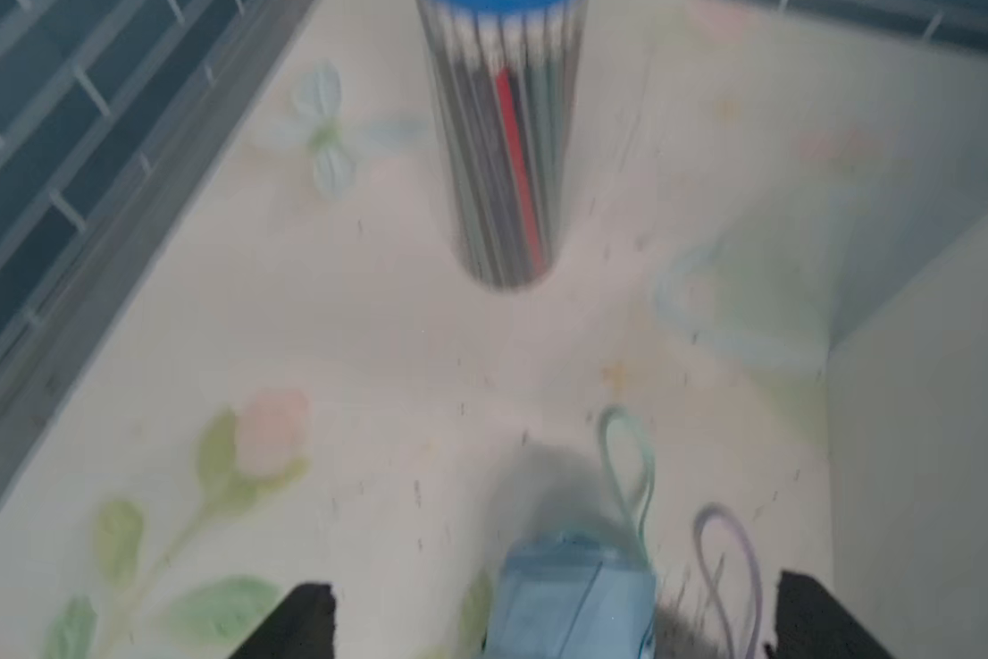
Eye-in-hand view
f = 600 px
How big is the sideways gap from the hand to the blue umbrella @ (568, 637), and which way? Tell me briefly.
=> 0.6 centimetres right.
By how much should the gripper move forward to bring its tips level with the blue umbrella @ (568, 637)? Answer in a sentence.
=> It's 7.6 centimetres.
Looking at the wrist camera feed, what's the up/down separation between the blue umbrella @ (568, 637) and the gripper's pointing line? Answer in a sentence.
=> Moving 13.3 centimetres down aligns it.
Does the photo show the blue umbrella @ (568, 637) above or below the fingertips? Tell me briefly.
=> The blue umbrella @ (568, 637) appears below the fingertips in the photo.
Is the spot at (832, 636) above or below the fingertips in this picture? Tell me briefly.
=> The spot at (832, 636) appears below the fingertips in the picture.
